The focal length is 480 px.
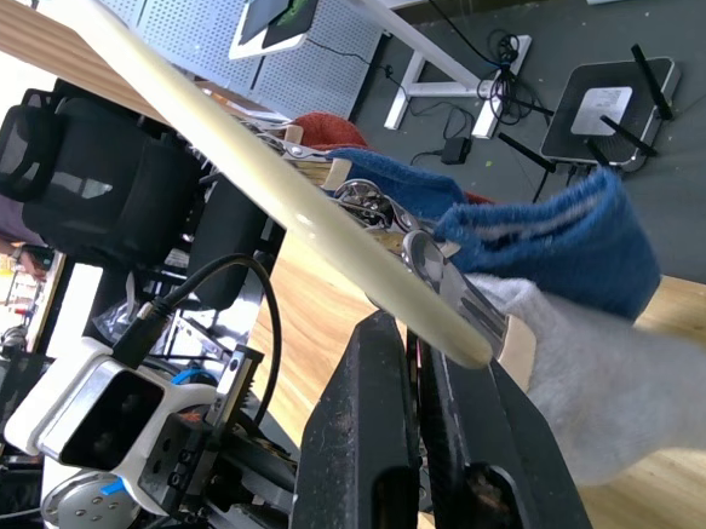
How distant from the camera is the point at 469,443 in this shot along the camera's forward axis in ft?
0.199

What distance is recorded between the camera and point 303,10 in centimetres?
103.9

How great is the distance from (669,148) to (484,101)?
0.551 meters

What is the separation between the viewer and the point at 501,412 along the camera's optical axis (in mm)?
65

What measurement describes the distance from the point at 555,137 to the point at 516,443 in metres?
1.192

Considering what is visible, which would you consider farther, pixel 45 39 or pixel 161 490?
pixel 45 39

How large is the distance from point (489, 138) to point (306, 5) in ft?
1.960

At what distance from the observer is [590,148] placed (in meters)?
1.013

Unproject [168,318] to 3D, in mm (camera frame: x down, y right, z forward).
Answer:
(24, -81, 208)

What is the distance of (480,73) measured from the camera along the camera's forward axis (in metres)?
1.469

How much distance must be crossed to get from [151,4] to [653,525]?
1704 mm

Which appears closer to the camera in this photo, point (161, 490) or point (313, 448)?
point (313, 448)

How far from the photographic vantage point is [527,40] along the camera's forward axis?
4.362ft

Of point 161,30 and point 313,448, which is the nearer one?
point 313,448

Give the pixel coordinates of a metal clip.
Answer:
[461, 302]

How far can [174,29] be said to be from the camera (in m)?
1.494

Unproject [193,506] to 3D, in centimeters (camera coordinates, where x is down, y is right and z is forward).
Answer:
(10.0, -6.6, 19.4)

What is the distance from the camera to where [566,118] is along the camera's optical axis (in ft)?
3.628
